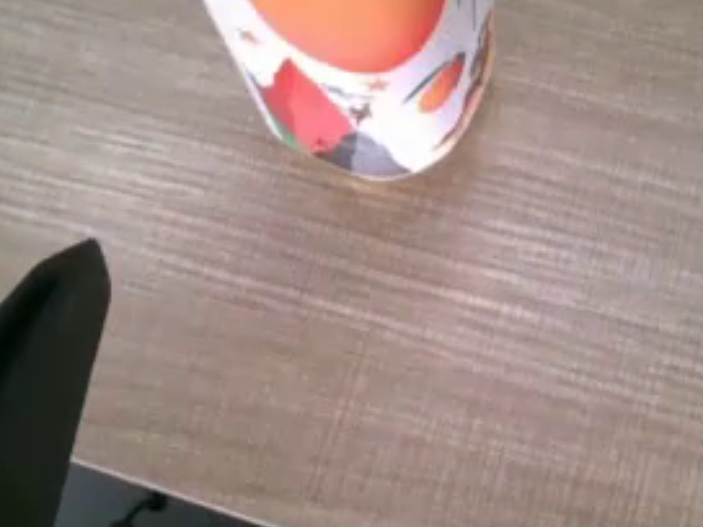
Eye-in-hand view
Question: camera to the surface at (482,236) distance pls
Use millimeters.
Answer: 229 mm

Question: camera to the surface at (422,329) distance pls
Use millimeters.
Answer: 223 mm

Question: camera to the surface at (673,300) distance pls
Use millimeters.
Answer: 216 mm

